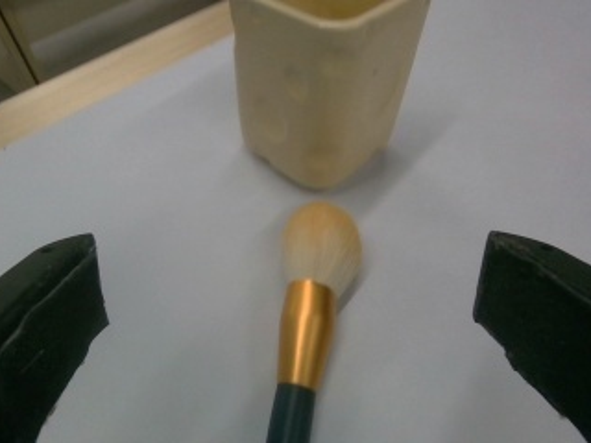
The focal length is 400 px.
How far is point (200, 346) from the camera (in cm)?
19.6
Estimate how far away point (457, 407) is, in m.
0.173
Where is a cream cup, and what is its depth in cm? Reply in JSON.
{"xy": [322, 83], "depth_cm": 18.8}
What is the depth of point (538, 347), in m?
0.075
